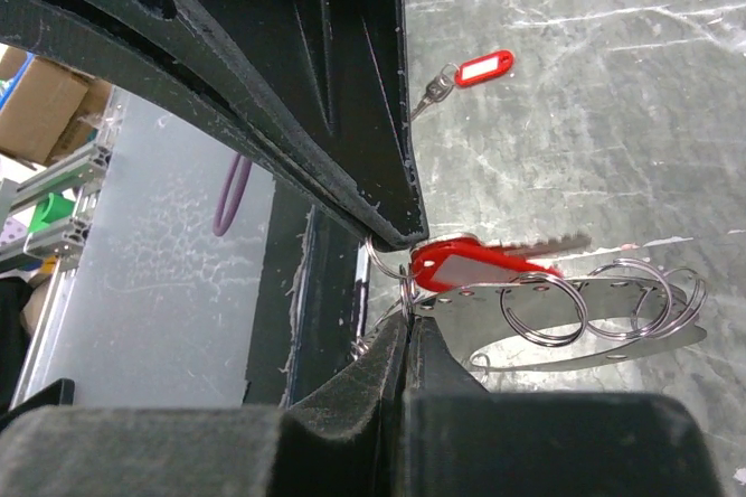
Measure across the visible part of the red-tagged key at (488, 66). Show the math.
Real size: about 4.7 cm
Edges: (455, 78), (513, 58)
Size in pixels = sqrt((513 - 455)^2 + (78 - 58)^2) = 61 px
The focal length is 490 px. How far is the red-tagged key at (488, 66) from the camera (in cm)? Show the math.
Distance from the camera = focal length * real size / size in pixels = 490 * 4.7 / 61 = 37.8 cm
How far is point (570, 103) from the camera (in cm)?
32.3
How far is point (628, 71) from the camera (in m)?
0.309
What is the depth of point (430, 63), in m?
0.409
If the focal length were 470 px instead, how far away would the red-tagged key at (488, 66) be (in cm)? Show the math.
Distance from the camera = focal length * real size / size in pixels = 470 * 4.7 / 61 = 36.2 cm
